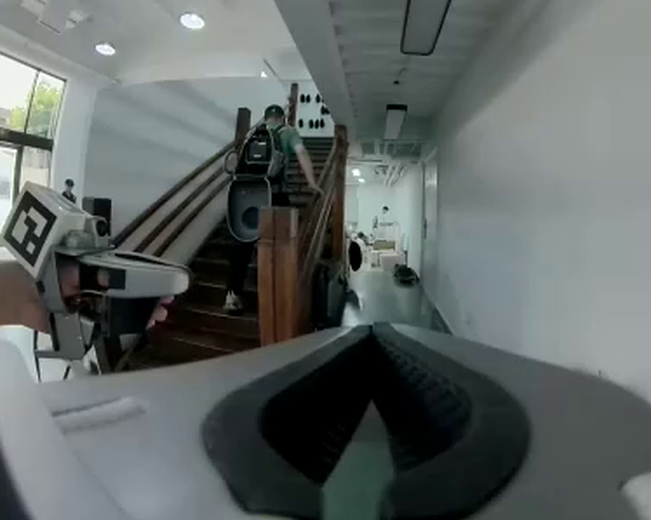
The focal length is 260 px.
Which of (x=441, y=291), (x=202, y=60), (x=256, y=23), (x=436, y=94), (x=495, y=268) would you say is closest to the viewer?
(x=495, y=268)

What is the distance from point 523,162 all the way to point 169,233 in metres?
2.913

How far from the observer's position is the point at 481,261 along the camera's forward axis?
69.71 inches

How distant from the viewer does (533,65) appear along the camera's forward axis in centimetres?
80.9

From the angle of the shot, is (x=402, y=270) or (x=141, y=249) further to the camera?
(x=402, y=270)

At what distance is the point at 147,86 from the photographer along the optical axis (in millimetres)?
1785

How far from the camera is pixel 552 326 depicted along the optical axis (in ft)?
3.051

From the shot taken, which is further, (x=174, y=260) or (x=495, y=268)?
(x=174, y=260)

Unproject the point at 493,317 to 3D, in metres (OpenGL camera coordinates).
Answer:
(1.092, -0.433, -1.569)

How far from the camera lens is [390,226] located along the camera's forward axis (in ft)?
18.429

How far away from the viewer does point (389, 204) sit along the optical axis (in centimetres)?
557.5

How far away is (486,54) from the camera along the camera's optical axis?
50.84 inches

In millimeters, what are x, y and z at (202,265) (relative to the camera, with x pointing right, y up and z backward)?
(-1223, -83, -2621)

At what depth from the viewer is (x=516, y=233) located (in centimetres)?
123.9

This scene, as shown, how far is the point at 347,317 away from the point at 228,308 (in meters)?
1.593

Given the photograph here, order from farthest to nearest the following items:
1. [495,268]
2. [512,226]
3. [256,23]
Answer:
[256,23] → [495,268] → [512,226]

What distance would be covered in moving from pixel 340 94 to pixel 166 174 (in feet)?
6.145

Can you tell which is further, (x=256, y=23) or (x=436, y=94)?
(x=256, y=23)

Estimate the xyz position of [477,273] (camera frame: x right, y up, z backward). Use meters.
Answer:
(1.158, -0.151, -1.847)

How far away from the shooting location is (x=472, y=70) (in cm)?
157.7

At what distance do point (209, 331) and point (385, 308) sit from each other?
2232 mm

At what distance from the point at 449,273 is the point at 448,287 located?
0.546 feet

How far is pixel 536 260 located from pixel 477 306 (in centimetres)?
89.3
